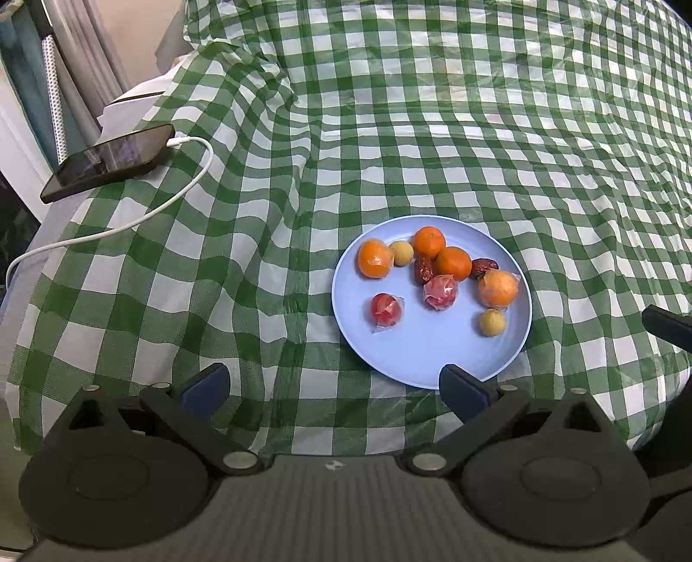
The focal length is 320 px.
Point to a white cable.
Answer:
[156,211]

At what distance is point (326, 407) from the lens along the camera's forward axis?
0.259 metres

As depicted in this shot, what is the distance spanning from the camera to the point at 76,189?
0.225 metres

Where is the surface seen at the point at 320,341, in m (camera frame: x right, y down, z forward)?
(-0.015, 0.050, 0.301)

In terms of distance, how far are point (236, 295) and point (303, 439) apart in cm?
13.8

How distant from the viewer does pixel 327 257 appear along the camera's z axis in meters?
0.359

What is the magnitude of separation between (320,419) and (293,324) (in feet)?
0.322

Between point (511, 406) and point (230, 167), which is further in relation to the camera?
point (230, 167)

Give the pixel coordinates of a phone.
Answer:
[108,162]

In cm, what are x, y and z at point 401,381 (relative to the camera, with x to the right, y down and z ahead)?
(5.3, 7.6, 25.2)

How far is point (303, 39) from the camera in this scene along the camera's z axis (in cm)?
45.3

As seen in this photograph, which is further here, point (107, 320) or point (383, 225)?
point (383, 225)

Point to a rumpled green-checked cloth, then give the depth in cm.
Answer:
(476, 130), 47.4 cm

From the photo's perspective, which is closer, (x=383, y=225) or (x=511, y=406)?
(x=511, y=406)

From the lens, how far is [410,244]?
33.4 centimetres

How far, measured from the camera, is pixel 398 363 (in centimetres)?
28.1

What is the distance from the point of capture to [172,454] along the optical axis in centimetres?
5.6

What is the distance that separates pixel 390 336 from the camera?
0.297 meters

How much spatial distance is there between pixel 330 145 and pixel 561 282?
38.7cm

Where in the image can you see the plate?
[433, 368]

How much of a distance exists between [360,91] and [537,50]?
39.5 cm
